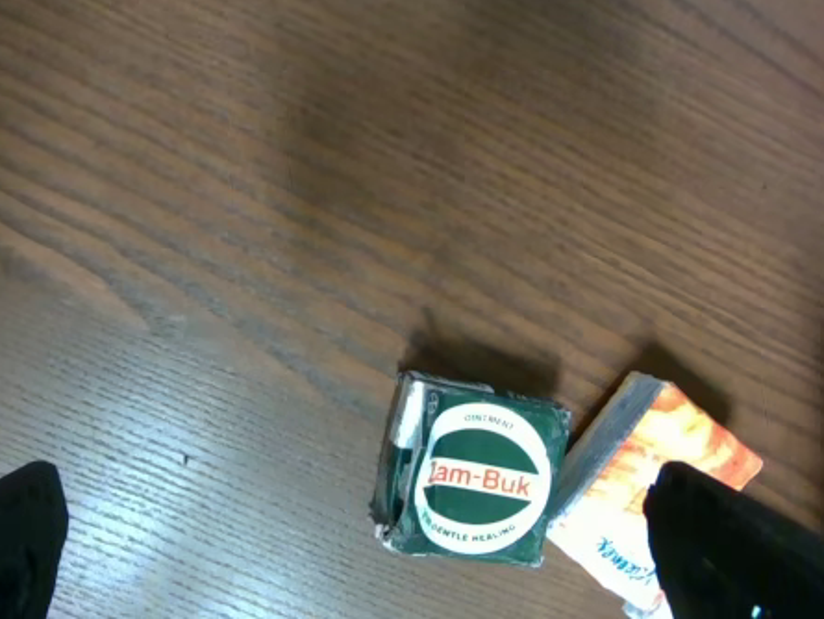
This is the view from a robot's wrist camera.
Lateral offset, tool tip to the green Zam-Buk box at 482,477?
Relative to the jaws, the side-to-side position of the green Zam-Buk box at 482,477 is 4.8 cm right.

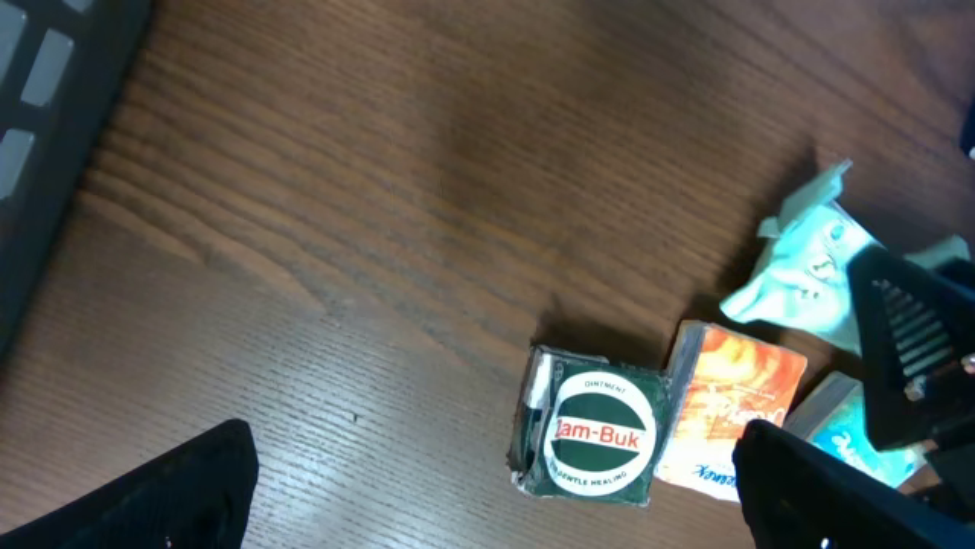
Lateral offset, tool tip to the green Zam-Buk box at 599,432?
Relative to the jaws, the side-to-side position of the green Zam-Buk box at 599,432 is 4.8 cm right.

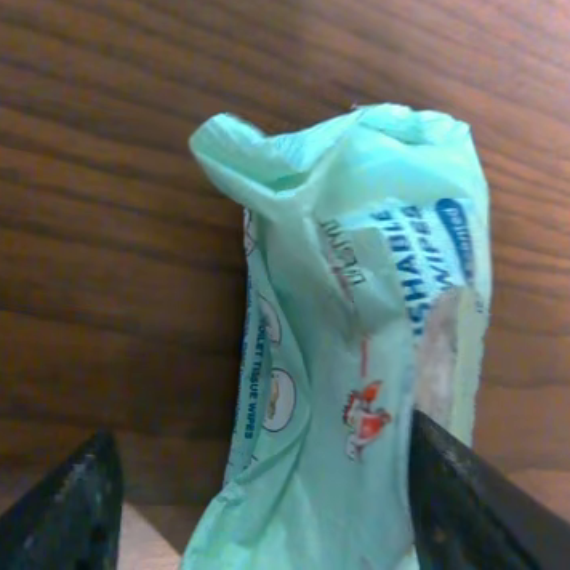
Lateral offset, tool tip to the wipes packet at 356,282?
Relative to the jaws, the side-to-side position of the wipes packet at 356,282 is 1.8 cm right.

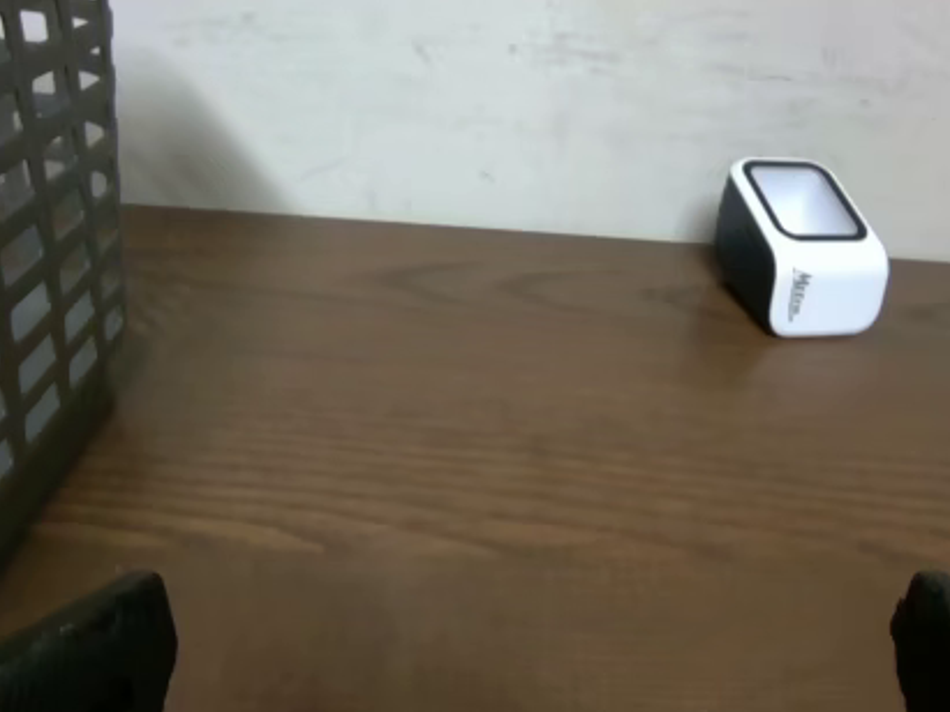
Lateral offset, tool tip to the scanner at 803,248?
Relative to the jaws, the side-to-side position of the scanner at 803,248 is 17.6 cm right.

